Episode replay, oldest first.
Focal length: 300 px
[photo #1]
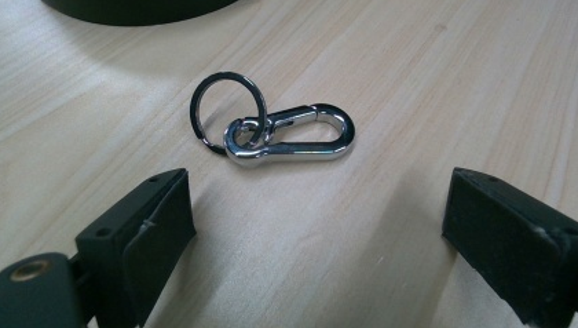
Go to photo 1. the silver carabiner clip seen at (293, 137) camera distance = 12 centimeters
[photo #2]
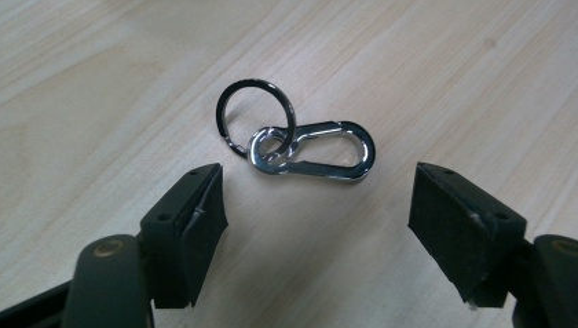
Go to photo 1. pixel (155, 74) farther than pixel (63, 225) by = 3 centimeters
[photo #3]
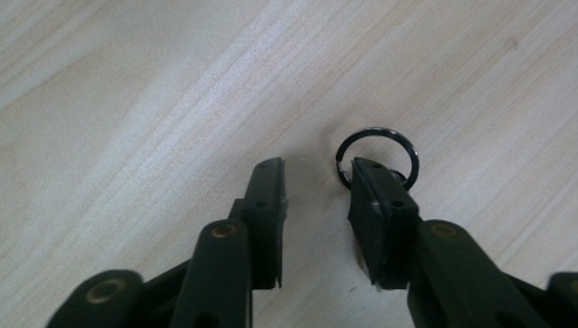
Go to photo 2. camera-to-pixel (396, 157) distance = 12 centimeters
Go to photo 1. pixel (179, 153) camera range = 11 centimeters
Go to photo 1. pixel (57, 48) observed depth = 14 centimeters
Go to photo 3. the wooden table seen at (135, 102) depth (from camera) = 11 centimeters
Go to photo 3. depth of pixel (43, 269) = 11 centimeters
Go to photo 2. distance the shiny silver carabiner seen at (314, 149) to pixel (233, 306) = 6 centimeters
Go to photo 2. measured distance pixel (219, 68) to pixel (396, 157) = 8 centimeters
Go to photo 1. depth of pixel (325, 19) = 15 centimeters
